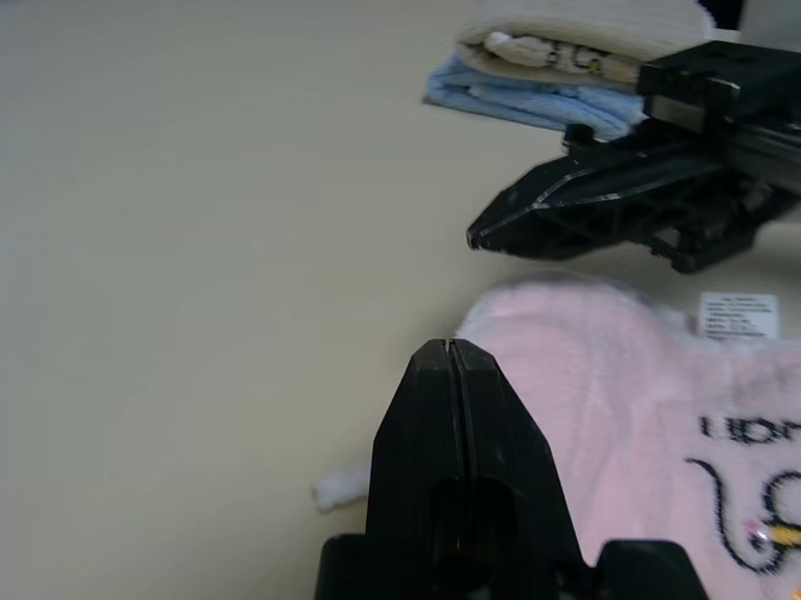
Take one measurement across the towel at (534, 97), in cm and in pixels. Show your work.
True span ≈ 3.2 cm
Edges: (529, 124), (538, 83)
Span in pixels = √((538 - 529)² + (124 - 83)²) = 42 px
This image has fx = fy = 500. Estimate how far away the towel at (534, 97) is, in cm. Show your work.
Distance = focal length × true span / span in pixels = 500 × 3.2 / 42 = 38.1 cm
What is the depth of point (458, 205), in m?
0.319
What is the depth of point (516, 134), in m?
0.391
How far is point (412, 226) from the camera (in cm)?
30.2
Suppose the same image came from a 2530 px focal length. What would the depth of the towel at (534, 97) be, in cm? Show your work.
Distance = focal length × true span / span in pixels = 2530 × 3.2 / 42 = 192.8 cm
